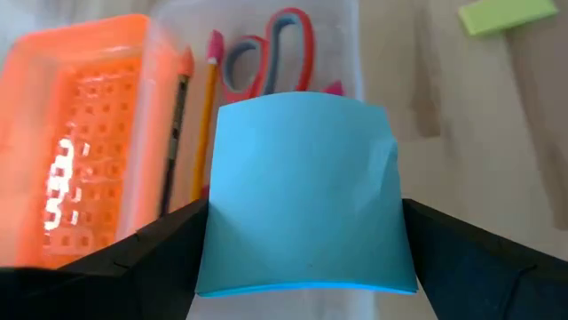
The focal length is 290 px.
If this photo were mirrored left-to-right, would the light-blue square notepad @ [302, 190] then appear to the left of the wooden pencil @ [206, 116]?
yes

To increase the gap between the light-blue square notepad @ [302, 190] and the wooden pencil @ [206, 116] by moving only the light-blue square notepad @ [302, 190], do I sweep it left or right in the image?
right

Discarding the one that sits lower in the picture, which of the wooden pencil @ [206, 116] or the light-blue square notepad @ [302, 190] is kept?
the wooden pencil

